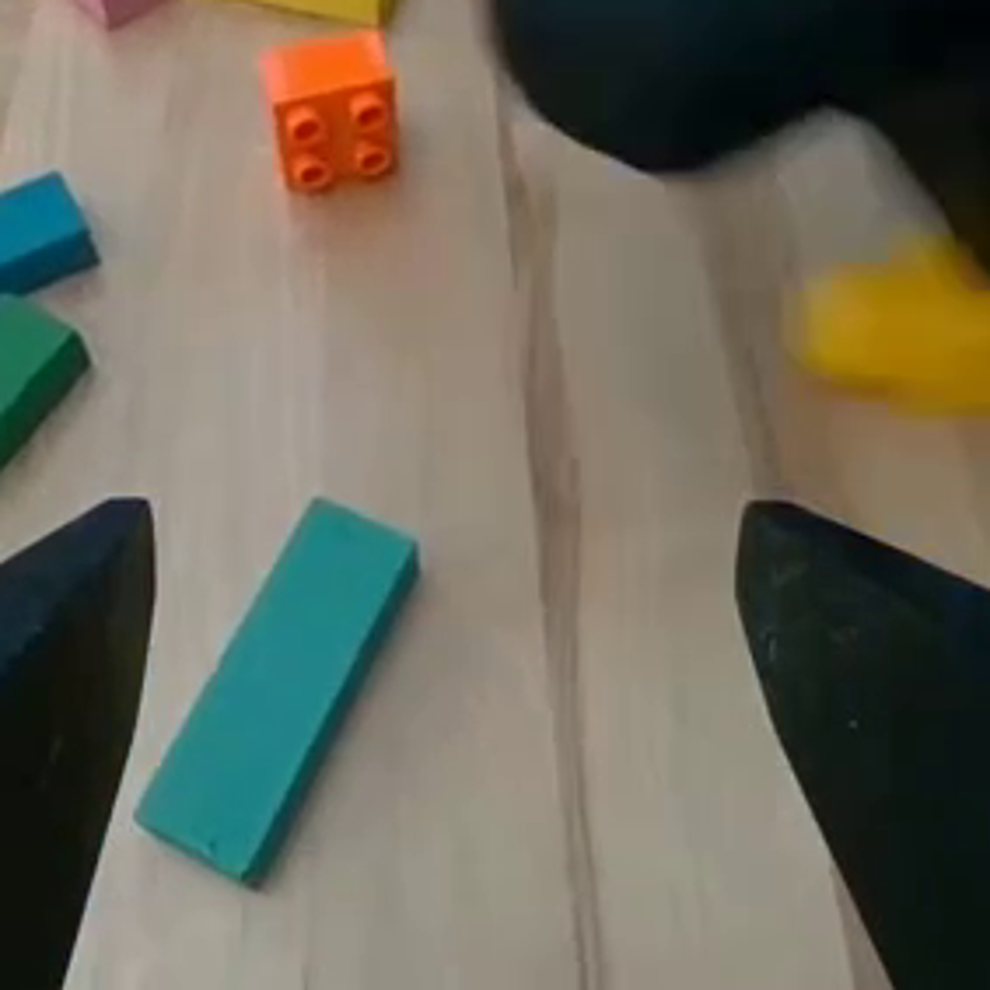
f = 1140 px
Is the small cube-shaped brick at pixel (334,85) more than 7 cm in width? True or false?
false

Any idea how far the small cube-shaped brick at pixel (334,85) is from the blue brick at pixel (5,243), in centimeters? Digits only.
9.1

